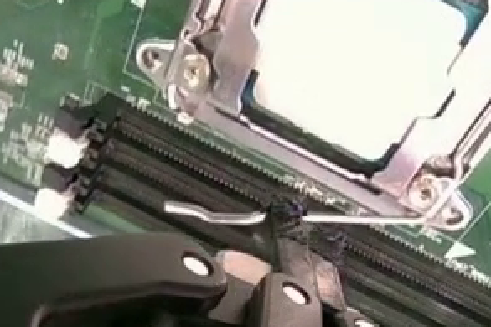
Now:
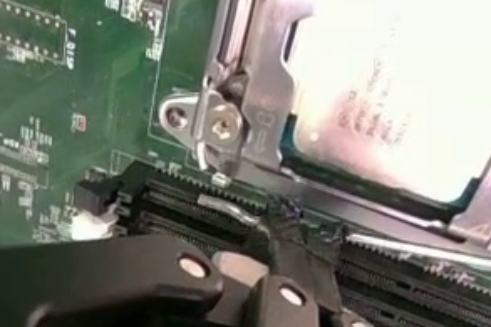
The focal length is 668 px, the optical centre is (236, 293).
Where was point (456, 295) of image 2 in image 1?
[368, 237]
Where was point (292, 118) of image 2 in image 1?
[254, 74]
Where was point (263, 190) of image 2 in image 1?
[220, 132]
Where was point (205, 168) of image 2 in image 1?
[173, 108]
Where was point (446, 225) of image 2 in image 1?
[368, 179]
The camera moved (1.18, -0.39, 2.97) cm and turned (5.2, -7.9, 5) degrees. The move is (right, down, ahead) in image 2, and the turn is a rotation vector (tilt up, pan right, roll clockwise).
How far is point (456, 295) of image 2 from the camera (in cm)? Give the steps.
In image 1: (368, 237)
Lens distortion: small
Without the rotation = (368, 237) rotated by (-5.2, 7.9, -5) degrees = (463, 281)
Parallax in y = 281 - 295 = -14 px
Pixels from centre = 281 - 293 = -12 px
Depth = (focal length * move down - pixels from centre * move ahead) / parallax = (668 * (-0.39) - (-12) * 2.97) / (-14) = (-260.52 - (-35.64)) / (-14) = -224.88 / (-14) = 16.1 cm
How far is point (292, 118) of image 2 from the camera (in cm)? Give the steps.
In image 1: (254, 74)
Lens distortion: small
Without the rotation = (254, 74) rotated by (-5.2, 7.9, -5) degrees = (329, 133)
Parallax in x = 329 - 292 = 37 px
Pixels from centre = 329 - 236 = 93 px
Depth = (focal length * move right - pixels from centre * move ahead) / parallax = (668 * 1.18 - 93 * 2.97) / 37 = (788.24 - 276.21) / 37 = 512.03 / 37 = 13.8 cm
